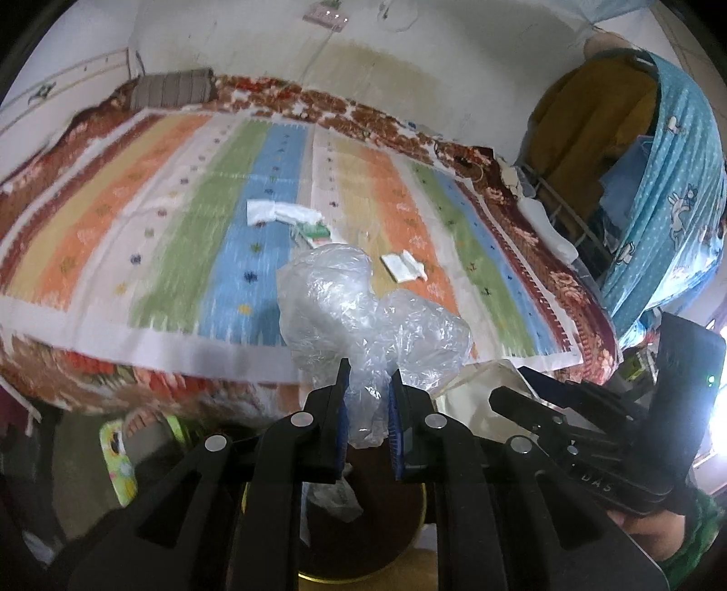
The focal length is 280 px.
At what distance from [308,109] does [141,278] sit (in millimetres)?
958

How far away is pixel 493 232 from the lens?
0.852 meters

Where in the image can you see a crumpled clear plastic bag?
[359,305]

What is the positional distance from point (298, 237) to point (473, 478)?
46.0 centimetres

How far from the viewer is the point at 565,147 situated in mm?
945

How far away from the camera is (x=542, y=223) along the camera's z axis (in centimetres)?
103.4

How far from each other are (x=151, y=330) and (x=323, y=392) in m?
0.302

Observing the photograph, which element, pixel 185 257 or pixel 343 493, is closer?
pixel 185 257

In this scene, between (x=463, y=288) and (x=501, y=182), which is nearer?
(x=463, y=288)

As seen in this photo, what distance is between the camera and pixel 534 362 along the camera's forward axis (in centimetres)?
50.7

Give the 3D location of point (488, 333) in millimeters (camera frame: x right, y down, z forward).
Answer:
(232, 63, 502)

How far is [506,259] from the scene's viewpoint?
74.9 cm

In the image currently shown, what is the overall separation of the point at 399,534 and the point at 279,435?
15.26 inches

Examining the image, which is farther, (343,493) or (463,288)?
(463,288)

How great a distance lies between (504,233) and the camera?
894mm

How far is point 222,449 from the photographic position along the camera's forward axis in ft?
0.199

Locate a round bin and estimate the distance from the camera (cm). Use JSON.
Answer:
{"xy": [368, 516], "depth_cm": 39.0}

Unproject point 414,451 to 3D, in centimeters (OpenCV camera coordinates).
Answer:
(1.3, 4.1, 6.8)

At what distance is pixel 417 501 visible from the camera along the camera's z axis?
0.321 meters
